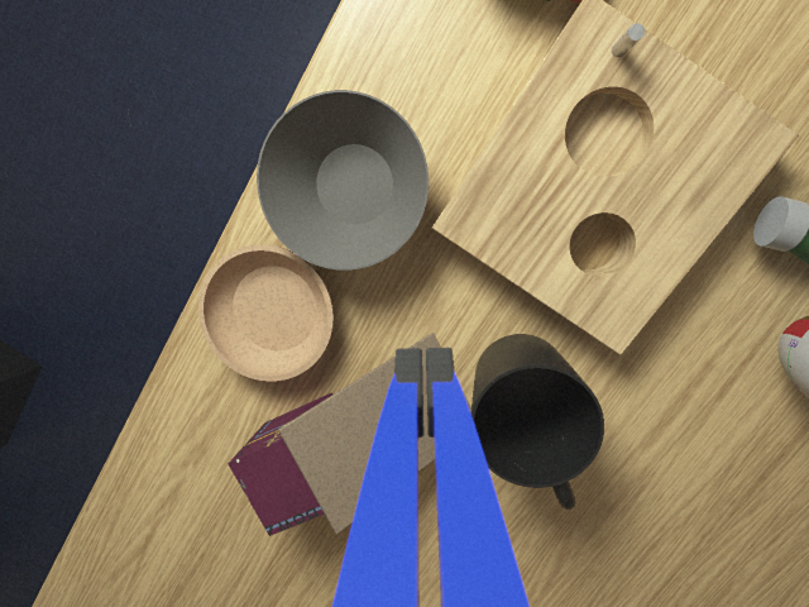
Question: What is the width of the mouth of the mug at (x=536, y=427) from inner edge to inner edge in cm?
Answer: 6.9 cm

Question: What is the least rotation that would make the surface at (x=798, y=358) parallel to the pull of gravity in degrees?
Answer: 6 degrees

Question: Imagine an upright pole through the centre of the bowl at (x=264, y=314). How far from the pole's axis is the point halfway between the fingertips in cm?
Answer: 12.8 cm

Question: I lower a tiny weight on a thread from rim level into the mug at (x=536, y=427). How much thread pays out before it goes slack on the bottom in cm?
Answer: 8.1 cm

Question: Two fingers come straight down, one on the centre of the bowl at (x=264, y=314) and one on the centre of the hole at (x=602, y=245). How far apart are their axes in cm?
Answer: 22.3 cm

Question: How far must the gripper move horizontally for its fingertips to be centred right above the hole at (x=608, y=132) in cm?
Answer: 12.4 cm

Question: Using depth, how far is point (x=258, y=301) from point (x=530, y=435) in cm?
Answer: 21.1 cm

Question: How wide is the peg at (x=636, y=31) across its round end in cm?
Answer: 0.8 cm

